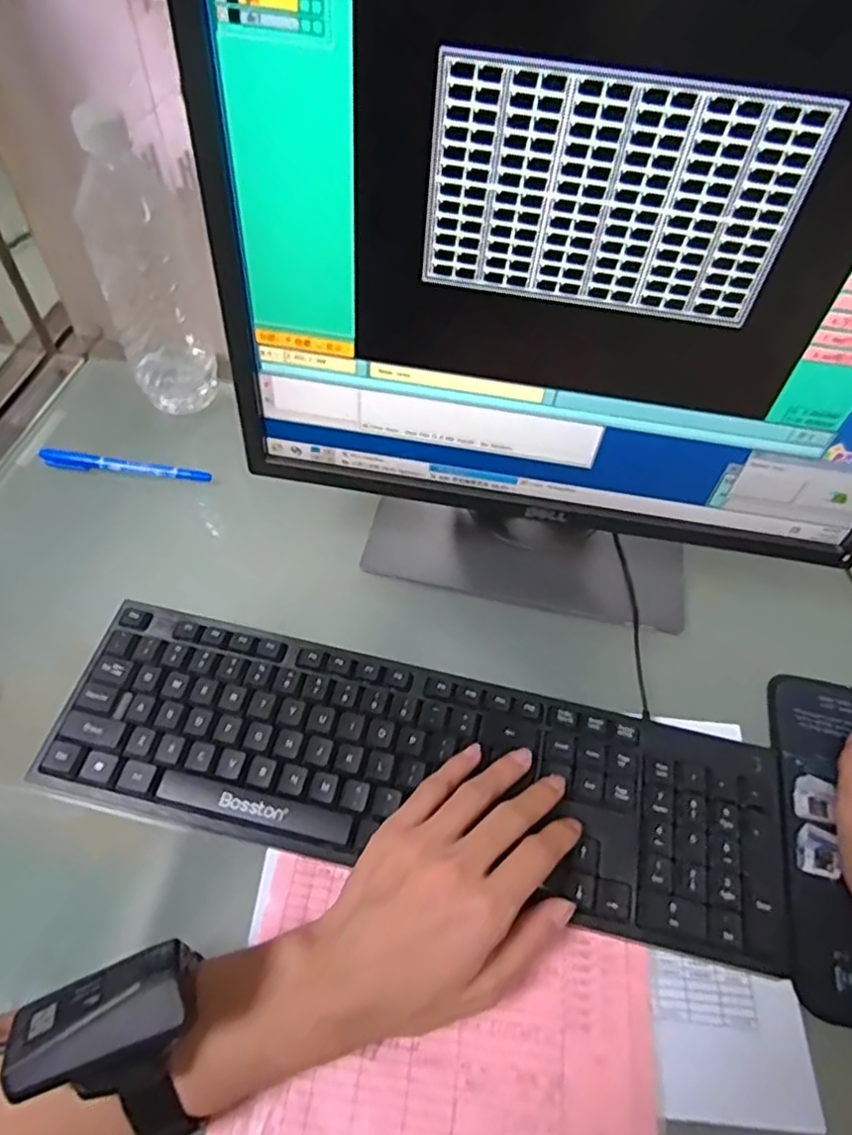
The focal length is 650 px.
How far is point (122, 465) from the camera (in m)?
0.528
